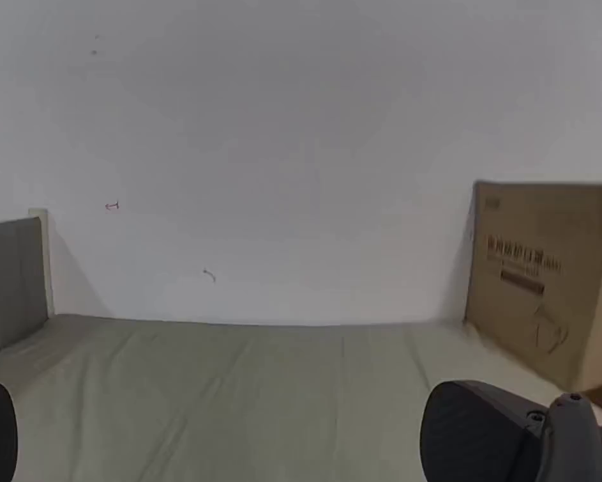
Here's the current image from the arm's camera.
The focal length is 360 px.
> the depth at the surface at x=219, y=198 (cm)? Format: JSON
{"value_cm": 112.0}
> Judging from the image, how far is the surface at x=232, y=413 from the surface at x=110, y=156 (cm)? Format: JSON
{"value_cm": 88.1}
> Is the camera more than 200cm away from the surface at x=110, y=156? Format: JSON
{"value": false}
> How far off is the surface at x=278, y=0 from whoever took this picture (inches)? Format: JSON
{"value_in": 41.0}
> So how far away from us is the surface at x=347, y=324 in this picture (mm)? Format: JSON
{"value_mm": 1211}
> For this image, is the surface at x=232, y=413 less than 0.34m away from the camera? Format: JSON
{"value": false}
